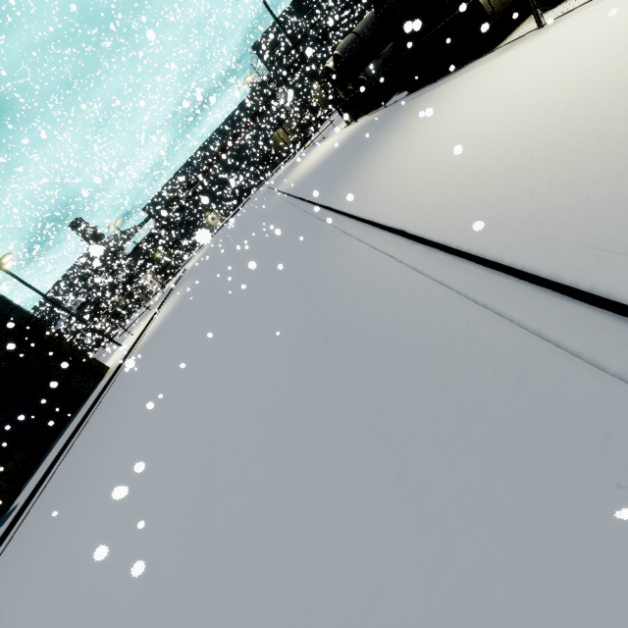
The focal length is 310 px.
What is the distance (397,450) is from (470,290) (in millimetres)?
1863

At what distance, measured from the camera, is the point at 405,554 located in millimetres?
2254

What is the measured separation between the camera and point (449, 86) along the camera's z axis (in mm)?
9336

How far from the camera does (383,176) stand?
792 cm

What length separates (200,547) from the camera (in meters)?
3.79

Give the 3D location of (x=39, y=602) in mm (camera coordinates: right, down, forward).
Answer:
(-5067, 5339, 5801)

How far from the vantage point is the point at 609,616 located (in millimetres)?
1491

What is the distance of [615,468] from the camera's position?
71.4 inches

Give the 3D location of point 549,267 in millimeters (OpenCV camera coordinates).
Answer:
(1997, -396, 2668)

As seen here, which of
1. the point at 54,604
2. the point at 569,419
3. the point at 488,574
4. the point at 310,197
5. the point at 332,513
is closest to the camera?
the point at 488,574

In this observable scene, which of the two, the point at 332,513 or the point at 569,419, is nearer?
the point at 569,419

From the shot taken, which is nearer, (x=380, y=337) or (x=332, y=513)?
(x=332, y=513)

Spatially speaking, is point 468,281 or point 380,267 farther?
point 380,267

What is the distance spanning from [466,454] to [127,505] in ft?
21.2

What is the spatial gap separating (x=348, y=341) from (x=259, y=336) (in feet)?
10.4

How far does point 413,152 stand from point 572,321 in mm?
6394

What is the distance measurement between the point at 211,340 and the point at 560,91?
9.43 metres

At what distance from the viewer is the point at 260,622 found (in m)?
2.65

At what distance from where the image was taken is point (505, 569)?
1.85 meters

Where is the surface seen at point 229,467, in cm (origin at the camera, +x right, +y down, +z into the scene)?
(-121, 219, 448)

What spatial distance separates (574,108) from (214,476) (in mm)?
7015

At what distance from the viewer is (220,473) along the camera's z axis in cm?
455

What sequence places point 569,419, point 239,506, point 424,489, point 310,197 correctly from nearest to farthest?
point 569,419
point 424,489
point 239,506
point 310,197
